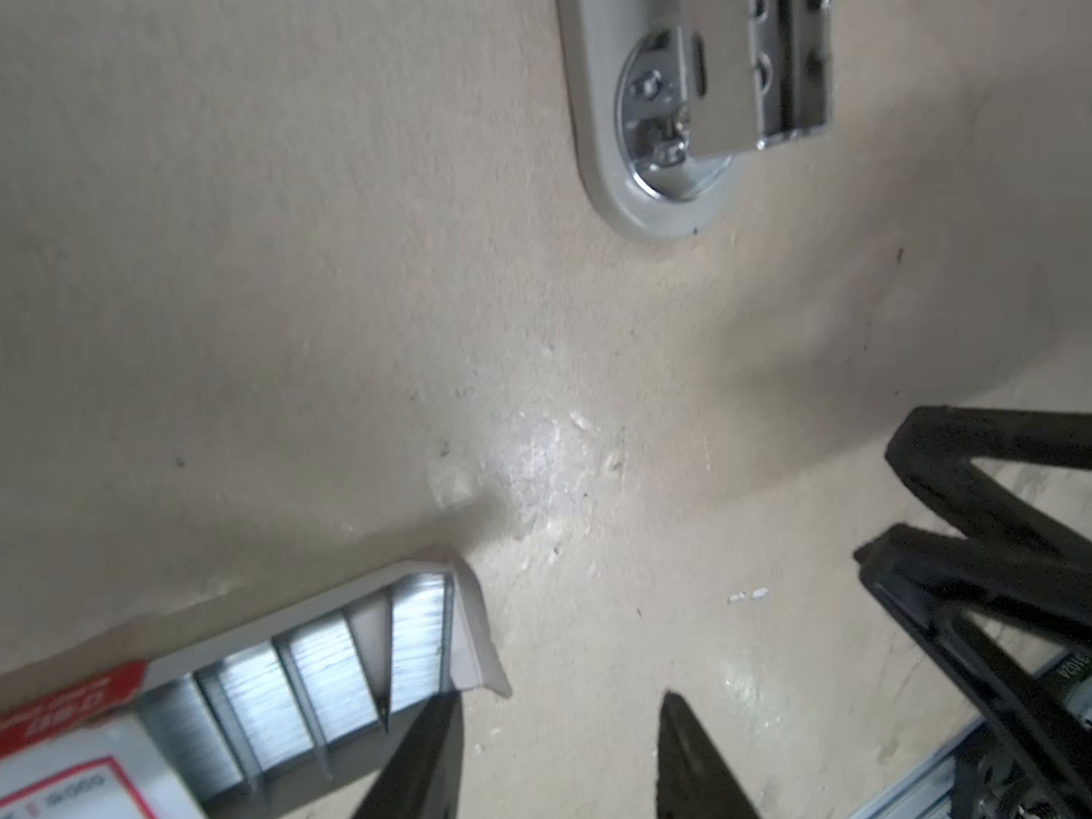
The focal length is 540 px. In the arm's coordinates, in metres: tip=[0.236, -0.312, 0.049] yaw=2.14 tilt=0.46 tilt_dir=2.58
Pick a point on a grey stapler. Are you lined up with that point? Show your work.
Grey stapler: pixel (648, 120)
Spot straight below the gripper: (487, 611)
Gap right in the image ≈ 0.031 m
Gap up in the image ≈ 0.097 m
Image right, in the arm's axes = (cos(yaw), sin(yaw)) = (cos(2.14), sin(2.14)) = (-0.539, 0.842)
Image up, in the arm's axes = (-sin(yaw), cos(yaw)) = (-0.842, -0.539)
Move = gap right × image right + gap up × image up = 0.031 × (-0.539, 0.842) + 0.097 × (-0.842, -0.539) = (-0.098, -0.026) m
Target = tip + move = (0.236, -0.312) + (-0.098, -0.026) = (0.138, -0.338) m
Length of the move = √((-0.098)² + (-0.026)²) = 0.101 m
Lined up (within 0.02 m)? 0.101 ≥ 0.02, so no
